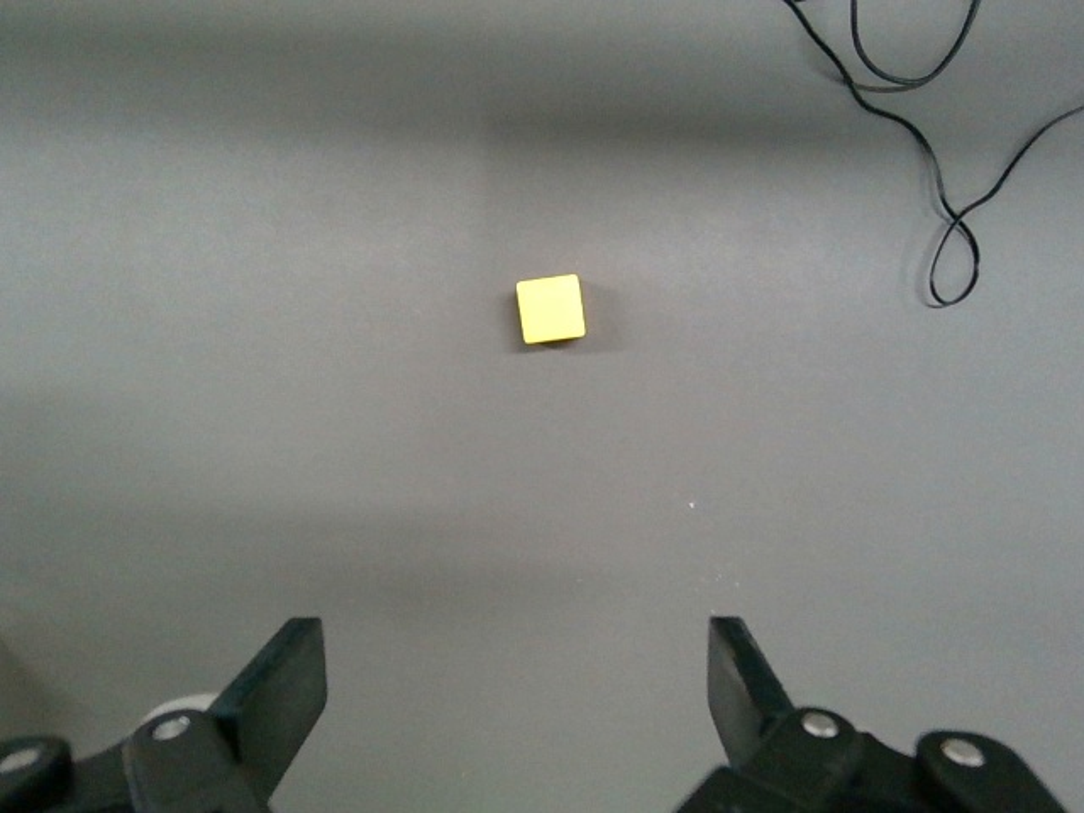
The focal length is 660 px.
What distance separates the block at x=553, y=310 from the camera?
Approximately 53.4 centimeters.
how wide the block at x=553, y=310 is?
Around 5.5 centimeters across.
